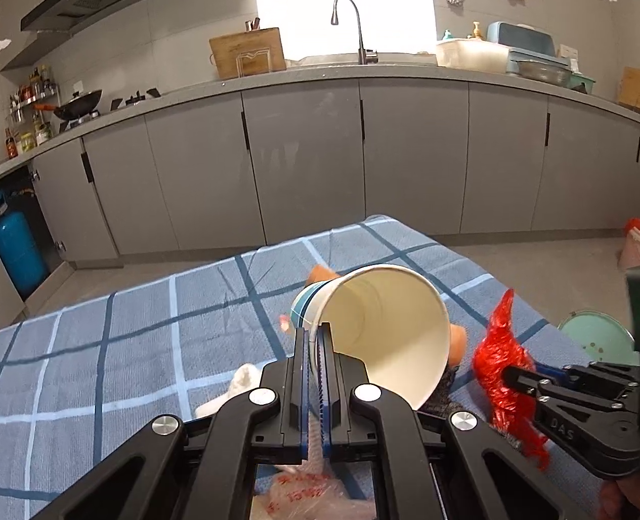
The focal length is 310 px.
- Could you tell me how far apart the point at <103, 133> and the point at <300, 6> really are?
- 115.7cm
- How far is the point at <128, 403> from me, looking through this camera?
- 24.6cm
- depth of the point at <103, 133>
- 105.0cm
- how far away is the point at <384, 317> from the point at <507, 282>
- 118.5cm
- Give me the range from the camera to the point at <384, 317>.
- 16.5cm
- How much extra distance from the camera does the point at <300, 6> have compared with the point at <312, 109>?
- 18.7cm
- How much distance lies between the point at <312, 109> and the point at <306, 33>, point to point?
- 68.8cm
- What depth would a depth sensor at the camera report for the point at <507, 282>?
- 110.0cm
